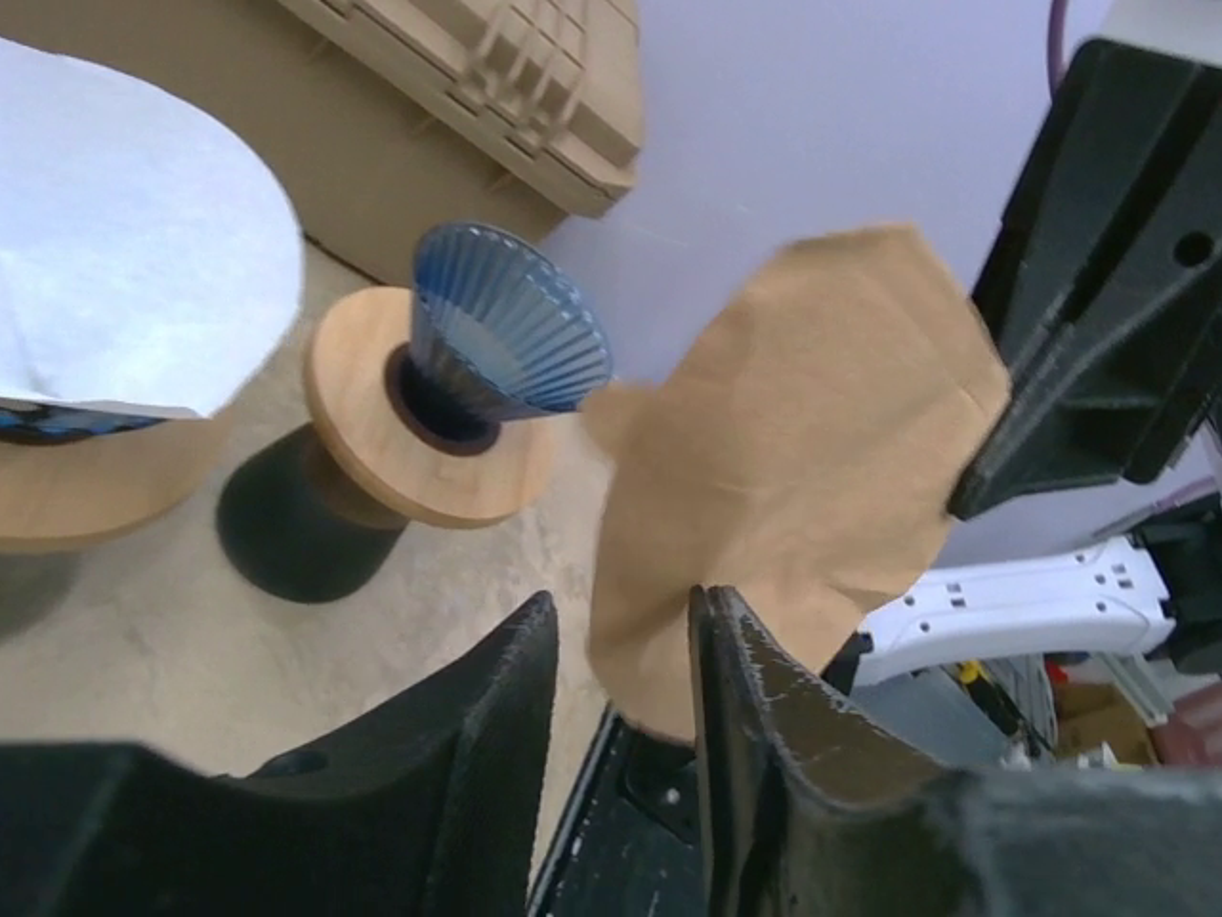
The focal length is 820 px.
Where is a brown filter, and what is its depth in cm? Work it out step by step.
Pixel: (795, 449)
Edge pixels: (592, 623), (979, 320)
Size in pixels = sqrt((979 - 592)^2 + (623 - 320)^2) = 492 px
Real size: about 9.2 cm
Depth = focal length * real size / size in pixels = 820 * 9.2 / 492 = 15.3 cm
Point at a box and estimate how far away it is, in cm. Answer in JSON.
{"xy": [428, 113], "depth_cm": 47.1}
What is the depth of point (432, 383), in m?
0.329
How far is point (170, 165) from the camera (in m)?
0.215
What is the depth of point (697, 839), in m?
0.524
